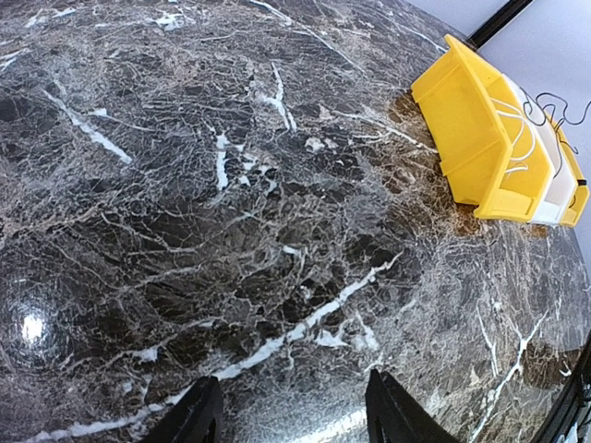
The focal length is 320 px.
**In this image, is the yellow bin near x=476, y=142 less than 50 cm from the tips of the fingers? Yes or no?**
yes

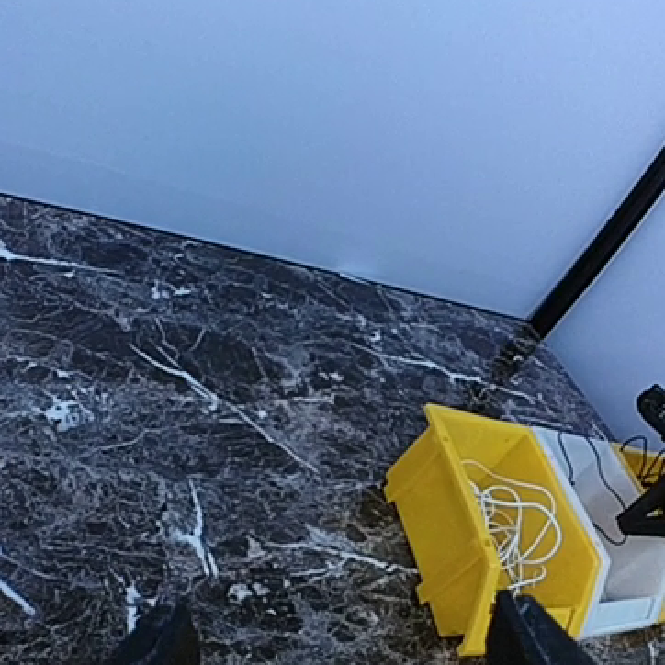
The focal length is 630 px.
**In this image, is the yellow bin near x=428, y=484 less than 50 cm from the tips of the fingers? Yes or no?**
yes

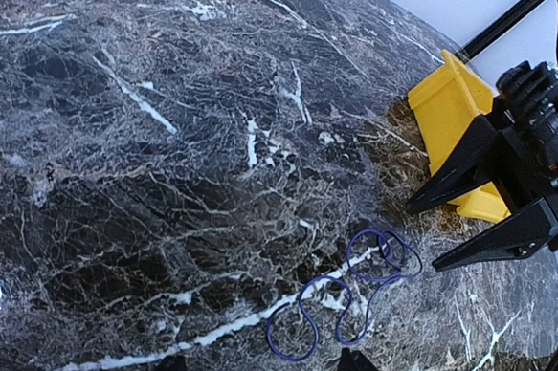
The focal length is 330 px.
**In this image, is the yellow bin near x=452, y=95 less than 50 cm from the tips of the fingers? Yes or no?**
yes

